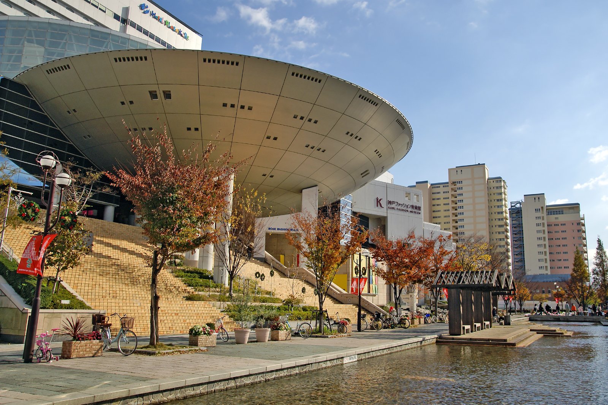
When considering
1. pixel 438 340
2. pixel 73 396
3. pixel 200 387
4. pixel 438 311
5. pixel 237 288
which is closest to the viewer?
pixel 73 396

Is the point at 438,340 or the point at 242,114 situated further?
the point at 242,114

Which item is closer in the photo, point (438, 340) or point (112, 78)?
point (438, 340)

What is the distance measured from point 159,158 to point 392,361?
9.52 m

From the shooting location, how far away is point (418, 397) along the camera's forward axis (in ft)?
25.8

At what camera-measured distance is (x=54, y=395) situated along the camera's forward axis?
6.54m

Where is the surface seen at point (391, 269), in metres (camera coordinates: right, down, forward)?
(6.63, 5.12, 34.03)

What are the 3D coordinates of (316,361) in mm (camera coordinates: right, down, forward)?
(316, 4059, 11461)

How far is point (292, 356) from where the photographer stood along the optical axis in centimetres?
1195

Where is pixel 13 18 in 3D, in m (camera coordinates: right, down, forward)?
(-28.49, -18.03, 43.88)

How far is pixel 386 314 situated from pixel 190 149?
764 inches

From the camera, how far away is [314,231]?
931 inches

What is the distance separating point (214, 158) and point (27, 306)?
2481 centimetres

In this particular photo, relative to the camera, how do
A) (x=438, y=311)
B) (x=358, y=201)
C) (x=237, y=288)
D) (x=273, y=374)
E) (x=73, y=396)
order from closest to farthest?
(x=73, y=396)
(x=273, y=374)
(x=237, y=288)
(x=438, y=311)
(x=358, y=201)

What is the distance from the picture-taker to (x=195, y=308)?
2166 cm

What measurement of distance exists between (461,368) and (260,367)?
18.3ft

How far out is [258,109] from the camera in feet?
107

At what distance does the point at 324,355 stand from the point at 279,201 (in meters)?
39.1

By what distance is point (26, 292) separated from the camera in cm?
1488

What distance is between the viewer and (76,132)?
37688 mm

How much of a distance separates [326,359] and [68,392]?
675 cm

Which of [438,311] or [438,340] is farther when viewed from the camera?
[438,311]

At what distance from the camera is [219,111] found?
32312mm
